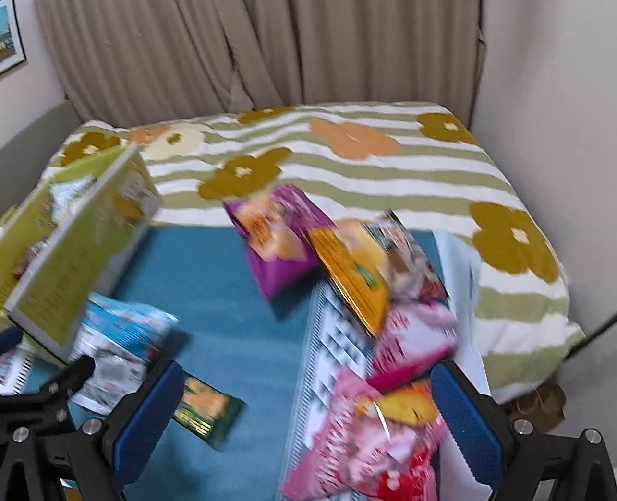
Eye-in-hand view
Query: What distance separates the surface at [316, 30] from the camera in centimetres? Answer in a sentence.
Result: It's about 108.3 centimeters away.
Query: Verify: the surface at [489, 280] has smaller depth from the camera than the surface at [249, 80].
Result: Yes
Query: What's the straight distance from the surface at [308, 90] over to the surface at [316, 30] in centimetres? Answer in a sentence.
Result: It comes to 31.8 centimeters.
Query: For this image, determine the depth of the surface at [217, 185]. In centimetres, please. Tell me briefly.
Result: Approximately 80.1 centimeters.
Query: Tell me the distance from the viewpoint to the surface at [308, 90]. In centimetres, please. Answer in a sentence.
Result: It's 129.7 centimeters away.
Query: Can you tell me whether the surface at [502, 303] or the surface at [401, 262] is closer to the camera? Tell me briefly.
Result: Looks like the surface at [401, 262].
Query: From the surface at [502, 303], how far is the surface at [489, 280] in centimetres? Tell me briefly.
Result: About 5.8 centimeters.
